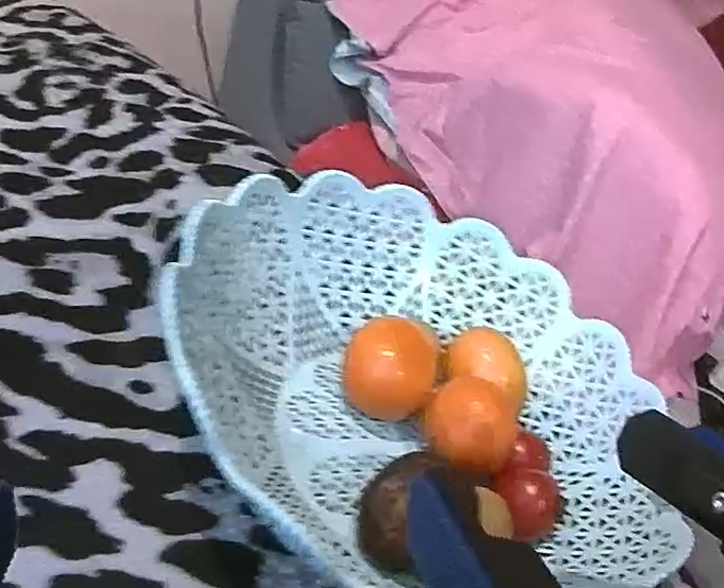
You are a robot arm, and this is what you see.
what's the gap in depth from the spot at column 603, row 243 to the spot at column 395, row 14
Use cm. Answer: 32.2
